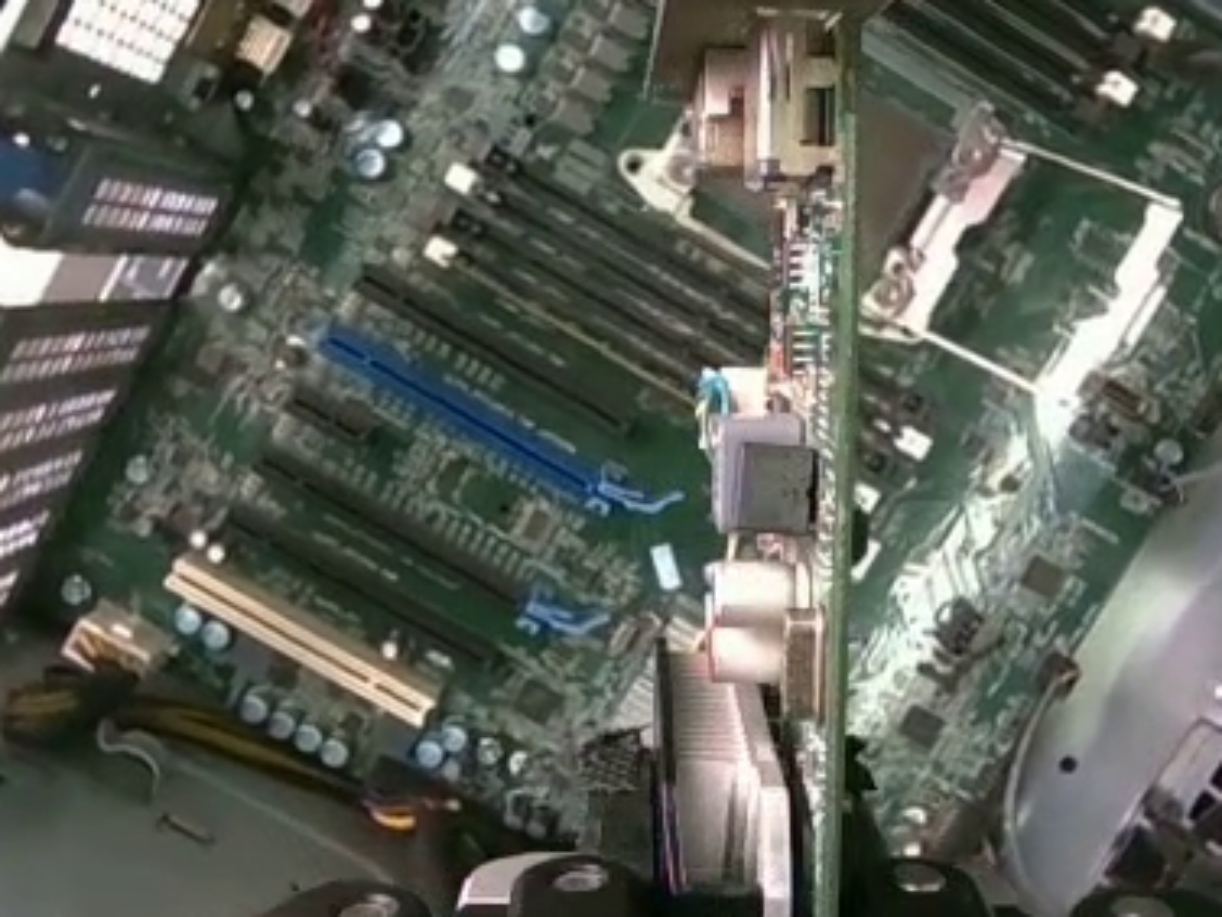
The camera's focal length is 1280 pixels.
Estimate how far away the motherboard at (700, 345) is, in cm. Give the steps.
Real span ≈ 29.2 cm
Edge pixels: (258, 93), (1117, 582)
Span in pixels = √((1117 - 258)² + (582 - 93)²) = 988 px
Depth = focal length × real span / span in pixels = 1280 × 29.2 / 988 = 37.8 cm
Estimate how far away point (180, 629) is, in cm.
37.5
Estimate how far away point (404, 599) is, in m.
0.38
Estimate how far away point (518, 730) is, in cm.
38.9
